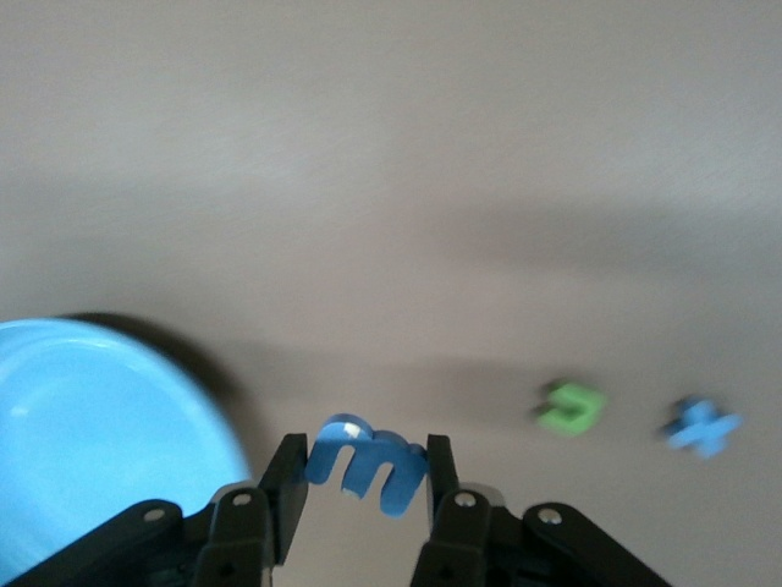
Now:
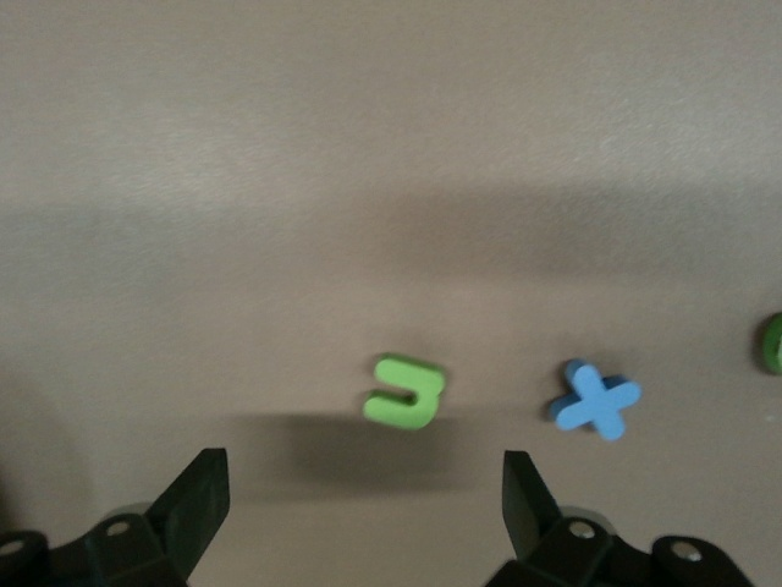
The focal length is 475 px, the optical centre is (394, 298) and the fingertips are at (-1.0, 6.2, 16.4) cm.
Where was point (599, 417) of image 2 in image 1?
[696, 442]
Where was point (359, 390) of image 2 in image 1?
[535, 404]
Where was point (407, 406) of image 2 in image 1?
[568, 421]
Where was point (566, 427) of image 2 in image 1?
[672, 447]
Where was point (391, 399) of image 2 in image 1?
[558, 415]
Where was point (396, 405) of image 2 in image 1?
[559, 420]
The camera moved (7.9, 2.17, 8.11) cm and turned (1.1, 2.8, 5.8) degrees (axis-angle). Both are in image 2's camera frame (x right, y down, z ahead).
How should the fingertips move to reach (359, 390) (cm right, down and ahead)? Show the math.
Same point in image 1: (535, 404)
Lens distortion: small
With the camera's turn undone = (535, 404) rotated by (-1.1, -2.8, -5.8) degrees = (521, 399)
Parallax in x = 521 - 359 = 162 px
Pixels from centre = 521 - 394 = 127 px
Depth = (focal length * move right - pixels from centre * move ahead) / parallax = (475 * 7.9 - 127 * 8.11) / 162 = (3752.5 - 1029.97) / 162 = 2722.53 / 162 = 16.8 cm
Right of the camera = (x - centre x) * depth / focal length = (359 - 394) * 16.8 / 475 = -1.2 cm
Down from the camera = (y - centre y) * depth / focal length = (390 - 298) * 16.8 / 475 = 3.3 cm
From the fingertips = (right, down, depth) - fingertips = (-1.2, 3.3, 16.8) - (-1.0, 6.2, 16.4) = (-0.2, -2.9, 0.4) cm
Between the fingers? no
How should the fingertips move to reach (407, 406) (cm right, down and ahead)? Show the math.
Same point in image 1: (568, 421)
Lens distortion: small
With the camera's turn undone = (568, 421) rotated by (-1.1, -2.8, -5.8) degrees = (555, 412)
Parallax in x = 555 - 407 = 148 px
Pixels from centre = 555 - 394 = 161 px
Depth = (focal length * move right - pixels from centre * move ahead) / parallax = (475 * 7.9 - 161 * 8.11) / 148 = (3752.5 - 1305.71) / 148 = 2446.79 / 148 = 16.5 cm
Right of the camera = (x - centre x) * depth / focal length = (407 - 394) * 16.5 / 475 = 0.5 cm
Down from the camera = (y - centre y) * depth / focal length = (406 - 298) * 16.5 / 475 = 3.8 cm
From the fingertips = (right, down, depth) - fingertips = (0.5, 3.8, 16.5) - (-1.0, 6.2, 16.4) = (1.5, -2.4, 0.1) cm
Between the fingers? no
